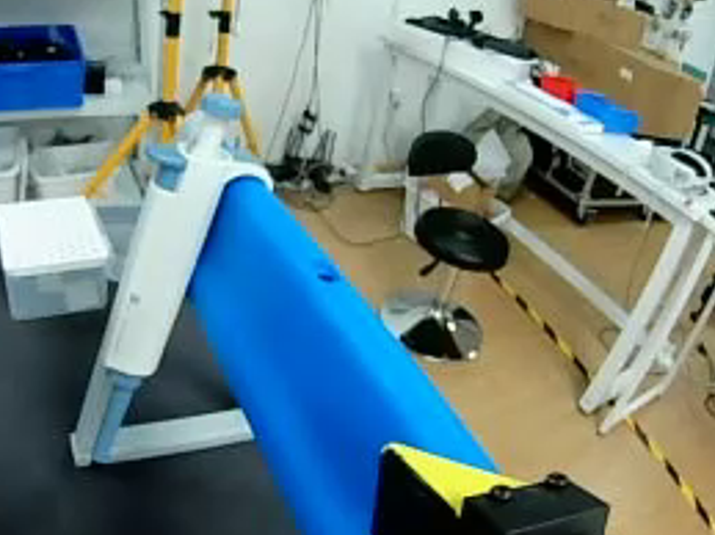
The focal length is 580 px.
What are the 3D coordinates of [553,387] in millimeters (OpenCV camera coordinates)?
(697, 402, 1913)

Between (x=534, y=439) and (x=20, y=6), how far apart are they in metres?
2.35

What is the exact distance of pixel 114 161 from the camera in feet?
5.63

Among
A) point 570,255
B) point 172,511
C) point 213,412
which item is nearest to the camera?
point 172,511

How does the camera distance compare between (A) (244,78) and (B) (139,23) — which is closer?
(B) (139,23)

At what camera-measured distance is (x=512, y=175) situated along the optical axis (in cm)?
299.9

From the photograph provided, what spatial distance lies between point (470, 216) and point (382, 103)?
1183 millimetres

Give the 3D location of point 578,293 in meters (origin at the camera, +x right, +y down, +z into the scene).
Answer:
(0.995, 0.118, 2.462)

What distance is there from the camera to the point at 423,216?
1.84 meters

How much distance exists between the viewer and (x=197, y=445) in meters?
0.43

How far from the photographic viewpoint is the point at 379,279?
2180 mm

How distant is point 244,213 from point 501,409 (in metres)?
1.67

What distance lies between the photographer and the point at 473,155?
1888 millimetres

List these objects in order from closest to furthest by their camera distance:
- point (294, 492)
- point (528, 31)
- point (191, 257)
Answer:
point (294, 492) → point (191, 257) → point (528, 31)

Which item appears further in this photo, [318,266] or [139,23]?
[139,23]

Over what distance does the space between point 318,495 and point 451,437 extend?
0.05m

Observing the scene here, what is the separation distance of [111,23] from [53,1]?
0.25 metres

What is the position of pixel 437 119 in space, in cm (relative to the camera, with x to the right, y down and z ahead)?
(45.2, -76.6, 303.6)

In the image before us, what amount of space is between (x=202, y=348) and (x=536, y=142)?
301.1 cm

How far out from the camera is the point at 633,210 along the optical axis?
3.50 meters

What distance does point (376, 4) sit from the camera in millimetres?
2601

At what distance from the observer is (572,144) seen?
1739mm

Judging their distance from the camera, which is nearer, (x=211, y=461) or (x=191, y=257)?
(x=191, y=257)
